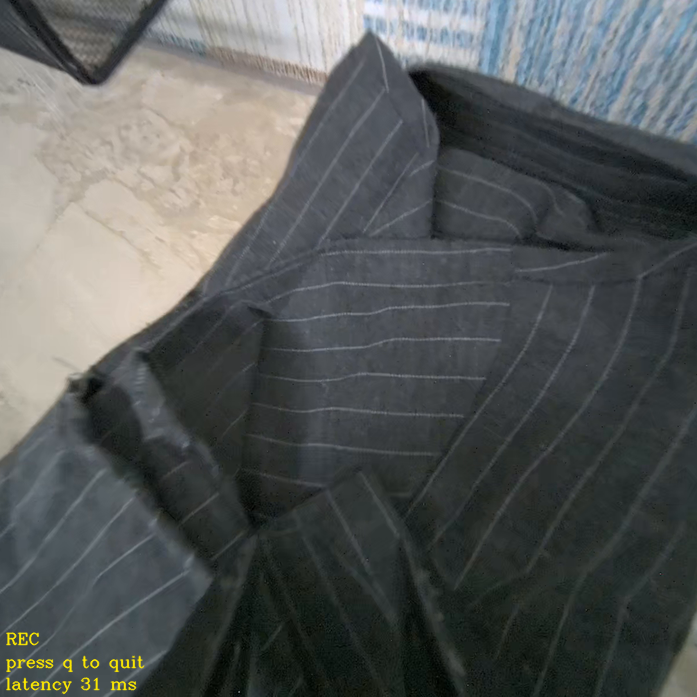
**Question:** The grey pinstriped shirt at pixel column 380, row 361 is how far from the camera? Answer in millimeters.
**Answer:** About 151 mm

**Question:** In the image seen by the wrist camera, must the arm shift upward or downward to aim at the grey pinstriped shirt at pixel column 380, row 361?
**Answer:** Up

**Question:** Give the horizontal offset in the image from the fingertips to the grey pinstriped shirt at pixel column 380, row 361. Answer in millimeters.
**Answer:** Right: 22 mm

